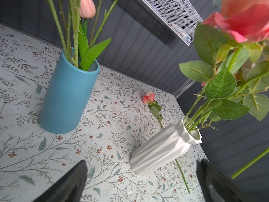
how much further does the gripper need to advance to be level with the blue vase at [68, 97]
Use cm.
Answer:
15.7
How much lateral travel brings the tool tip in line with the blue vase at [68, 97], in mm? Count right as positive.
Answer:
-153
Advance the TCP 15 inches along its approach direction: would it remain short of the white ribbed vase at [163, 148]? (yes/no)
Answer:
no
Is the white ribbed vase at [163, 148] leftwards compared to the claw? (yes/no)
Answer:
no
